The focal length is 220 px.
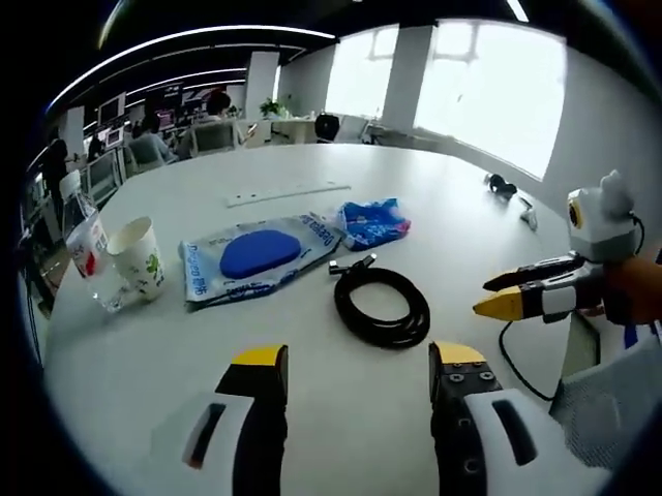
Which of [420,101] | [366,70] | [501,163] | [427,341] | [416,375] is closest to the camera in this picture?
[416,375]

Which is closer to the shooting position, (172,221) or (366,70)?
(172,221)

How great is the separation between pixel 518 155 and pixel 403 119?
1.62 meters

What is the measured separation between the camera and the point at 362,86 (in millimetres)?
2910

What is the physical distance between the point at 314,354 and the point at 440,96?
116.38 inches

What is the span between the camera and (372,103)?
2.90 m

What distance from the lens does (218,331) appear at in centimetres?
17.7

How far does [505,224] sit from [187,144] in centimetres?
234.5

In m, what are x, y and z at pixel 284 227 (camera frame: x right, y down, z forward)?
(-0.099, -0.040, 0.315)

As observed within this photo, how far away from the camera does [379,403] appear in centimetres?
15.0

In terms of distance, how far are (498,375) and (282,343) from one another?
0.749 ft

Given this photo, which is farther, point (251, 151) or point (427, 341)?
point (251, 151)

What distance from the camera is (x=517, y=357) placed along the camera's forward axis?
7.44 inches

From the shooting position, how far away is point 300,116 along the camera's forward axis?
4.51 meters

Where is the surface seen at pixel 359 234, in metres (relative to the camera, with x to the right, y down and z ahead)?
(0.012, -0.031, 0.327)

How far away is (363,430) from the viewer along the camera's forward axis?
0.424ft

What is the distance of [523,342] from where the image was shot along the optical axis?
20.6 cm

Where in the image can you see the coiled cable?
[382,304]
